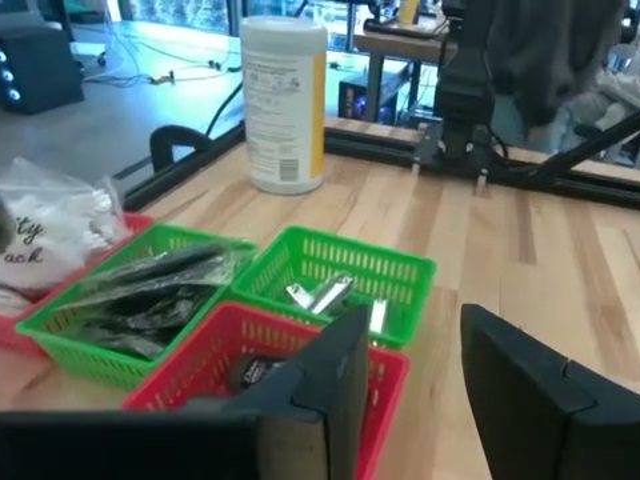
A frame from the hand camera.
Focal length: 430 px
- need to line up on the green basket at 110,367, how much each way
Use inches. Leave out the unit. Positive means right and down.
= [-7.9, 5.0]
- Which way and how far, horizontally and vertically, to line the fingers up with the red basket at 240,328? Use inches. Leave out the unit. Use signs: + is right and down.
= [-4.7, 4.8]
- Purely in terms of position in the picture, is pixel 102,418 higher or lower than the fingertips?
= lower
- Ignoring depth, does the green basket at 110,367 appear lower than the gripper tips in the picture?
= yes
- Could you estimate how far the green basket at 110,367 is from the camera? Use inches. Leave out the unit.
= 11.7
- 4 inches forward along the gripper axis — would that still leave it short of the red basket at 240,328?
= yes
